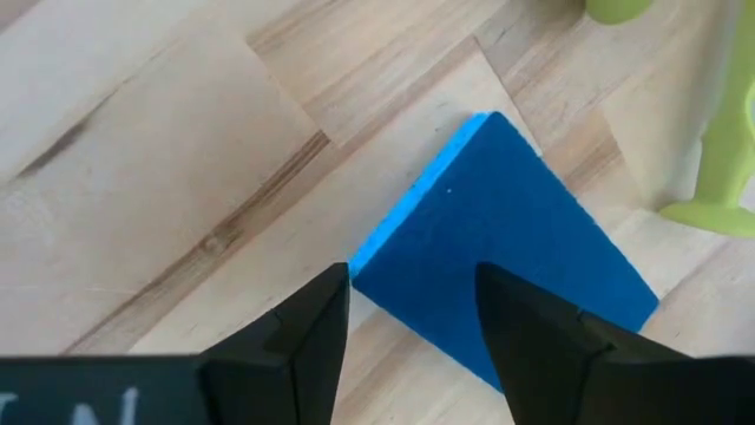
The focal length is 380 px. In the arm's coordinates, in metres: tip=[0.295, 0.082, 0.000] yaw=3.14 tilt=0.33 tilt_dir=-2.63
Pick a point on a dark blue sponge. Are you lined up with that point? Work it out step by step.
Dark blue sponge: at (486, 210)
Spot straight below the gripper: (415, 282)
Error right in the image ≈ 0.018 m
Error up in the image ≈ 0.021 m
Image right, in the arm's axes = (cos(yaw), sin(yaw)) = (cos(3.14), sin(3.14)) = (-1.000, 0.002)
Image up, in the arm's axes = (-sin(yaw), cos(yaw)) = (-0.002, -1.000)
Move = error right × image right + error up × image up = 0.018 × (-1.000, 0.002) + 0.021 × (-0.002, -1.000) = (-0.018, -0.021) m
Goal = tip + move = (0.295, 0.082) + (-0.018, -0.021) = (0.277, 0.061) m
Distance to move = √((-0.018)² + (-0.021)²) = 0.028 m
Lined up (within 0.02 m)? 0.028 ≥ 0.02, so no
